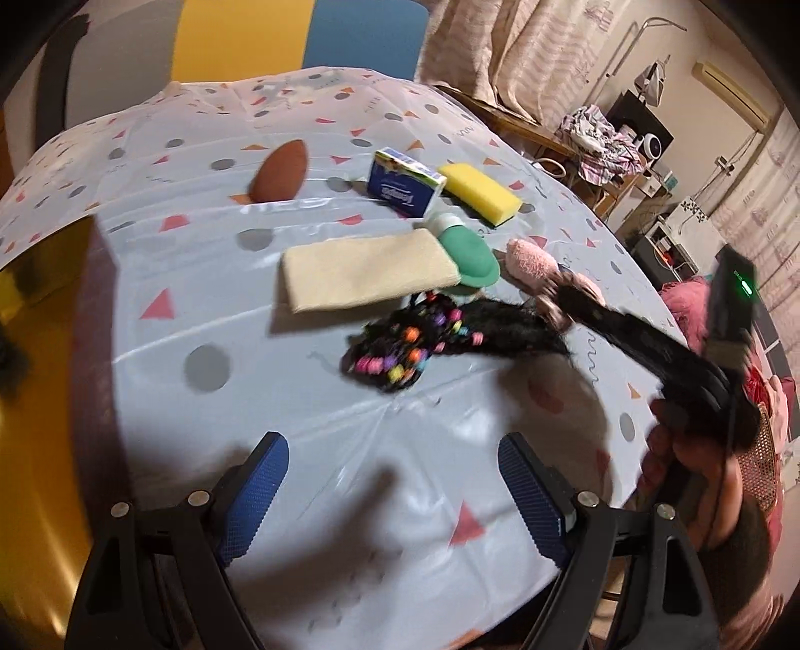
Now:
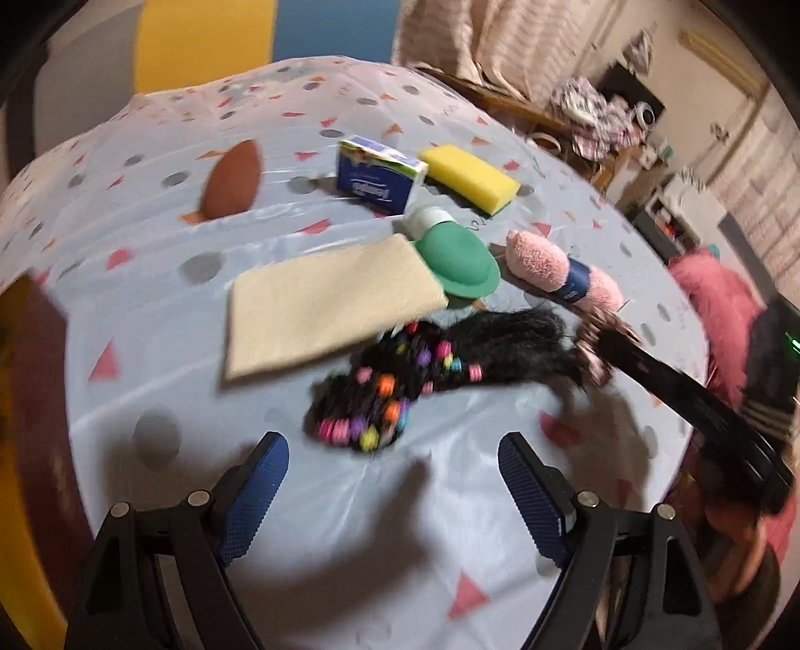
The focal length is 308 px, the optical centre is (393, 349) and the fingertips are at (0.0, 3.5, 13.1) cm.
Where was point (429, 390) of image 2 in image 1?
[441, 349]
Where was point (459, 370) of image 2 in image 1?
[465, 335]
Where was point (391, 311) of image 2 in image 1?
[420, 279]
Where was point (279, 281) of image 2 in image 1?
[328, 254]
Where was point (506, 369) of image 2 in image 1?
[503, 339]
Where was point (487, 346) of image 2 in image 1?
[488, 323]
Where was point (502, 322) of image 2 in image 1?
[500, 307]
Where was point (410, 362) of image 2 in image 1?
[430, 321]
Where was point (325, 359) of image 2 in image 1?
[359, 319]
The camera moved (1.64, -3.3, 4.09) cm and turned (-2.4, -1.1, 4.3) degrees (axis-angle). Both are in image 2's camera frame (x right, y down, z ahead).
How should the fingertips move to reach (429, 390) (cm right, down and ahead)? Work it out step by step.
In image 1: (441, 349)
Lens distortion: small
Without the rotation = (441, 349) rotated by (2.4, 1.1, -4.3) degrees = (447, 332)
Disparity in y = 332 − 390 = -58 px
Pixels from centre = 332 − 349 = -17 px
Depth = (focal length × move down − pixels from centre × move ahead) / disparity = (308 × (-3.3) − (-17) × 4.09) / (-58) = (-1016.4 − (-69.53)) / (-58) = -946.87 / (-58) = 16.3 cm
Right of the camera = (x − centre x) × depth / focal length = (429 − 393) × 16.3 / 308 = 1.9 cm
Down from the camera = (y − centre y) × depth / focal length = (390 − 349) × 16.3 / 308 = 2.2 cm
From the fingertips = (right, down, depth) − fingertips = (1.9, 2.2, 16.3) − (0.0, 3.5, 13.1) = (1.9, -1.3, 3.2) cm
Would closing now pinch that exact spot? no
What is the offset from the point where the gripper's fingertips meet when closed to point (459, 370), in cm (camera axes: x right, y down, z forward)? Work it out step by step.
In image 1: (465, 335)
Lens distortion: small
Without the rotation = (465, 335) rotated by (2.4, 1.1, -4.3) degrees = (470, 316)
Disparity in y = 316 − 370 = -54 px
Pixels from centre = 316 − 349 = -33 px
Depth = (focal length × move down − pixels from centre × move ahead) / disparity = (308 × (-3.3) − (-33) × 4.09) / (-54) = (-1016.4 − (-134.97)) / (-54) = -881.43 / (-54) = 16.3 cm
Right of the camera = (x − centre x) × depth / focal length = (459 − 393) × 16.3 / 308 = 3.5 cm
Down from the camera = (y − centre y) × depth / focal length = (370 − 349) × 16.3 / 308 = 1.1 cm
From the fingertips = (right, down, depth) − fingertips = (3.5, 1.1, 16.3) − (0.0, 3.5, 13.1) = (3.5, -2.4, 3.2) cm
Would closing now pinch that exact spot? no
